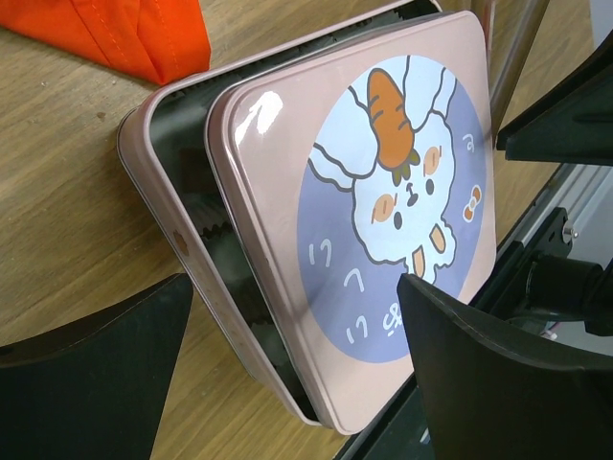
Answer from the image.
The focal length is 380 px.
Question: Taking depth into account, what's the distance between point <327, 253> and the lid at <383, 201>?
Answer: Roughly 4.3 centimetres.

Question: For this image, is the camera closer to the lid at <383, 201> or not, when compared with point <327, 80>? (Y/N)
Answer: N.

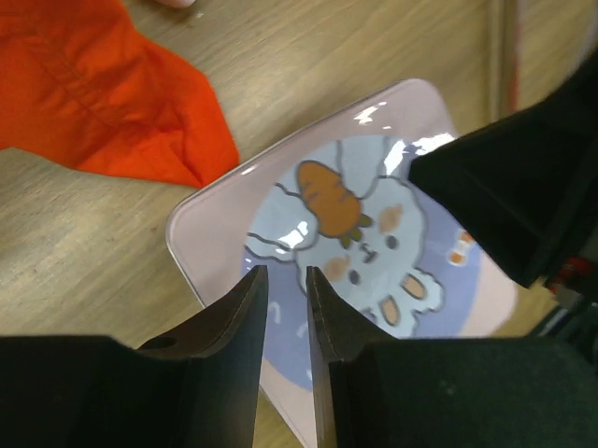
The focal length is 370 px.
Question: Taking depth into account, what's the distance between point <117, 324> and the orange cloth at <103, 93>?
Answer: Roughly 14.9 centimetres.

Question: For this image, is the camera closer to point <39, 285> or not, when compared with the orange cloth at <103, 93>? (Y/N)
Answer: N.

